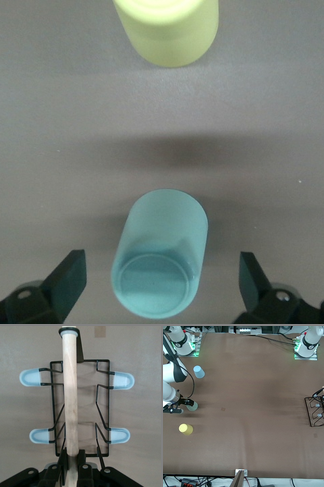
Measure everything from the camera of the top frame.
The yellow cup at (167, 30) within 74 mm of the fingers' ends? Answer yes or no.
No.
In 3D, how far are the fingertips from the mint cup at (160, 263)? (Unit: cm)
0.5
